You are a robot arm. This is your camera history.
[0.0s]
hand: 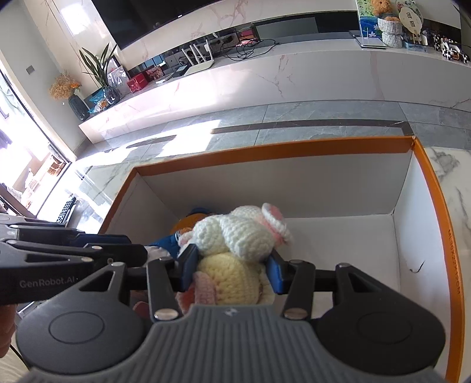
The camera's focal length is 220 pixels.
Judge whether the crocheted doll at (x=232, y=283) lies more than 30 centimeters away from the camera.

No

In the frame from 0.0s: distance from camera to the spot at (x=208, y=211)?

28.0 centimeters

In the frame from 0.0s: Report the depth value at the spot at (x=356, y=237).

21.5 centimeters

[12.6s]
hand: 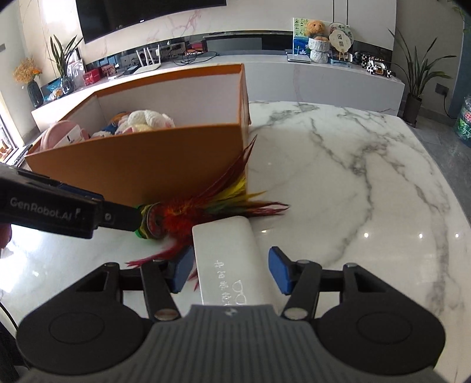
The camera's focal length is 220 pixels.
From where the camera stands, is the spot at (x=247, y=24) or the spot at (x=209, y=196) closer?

The spot at (x=209, y=196)

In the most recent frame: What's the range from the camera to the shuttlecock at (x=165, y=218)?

21.8 centimeters

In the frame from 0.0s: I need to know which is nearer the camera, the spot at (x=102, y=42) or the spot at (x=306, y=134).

The spot at (x=306, y=134)

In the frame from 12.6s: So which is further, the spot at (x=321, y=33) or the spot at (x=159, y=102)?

The spot at (x=321, y=33)

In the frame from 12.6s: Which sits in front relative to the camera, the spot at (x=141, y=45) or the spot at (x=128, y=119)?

The spot at (x=128, y=119)

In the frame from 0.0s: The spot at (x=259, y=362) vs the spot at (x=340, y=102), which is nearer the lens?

The spot at (x=259, y=362)

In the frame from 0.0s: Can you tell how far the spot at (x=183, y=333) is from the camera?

4.8 centimeters

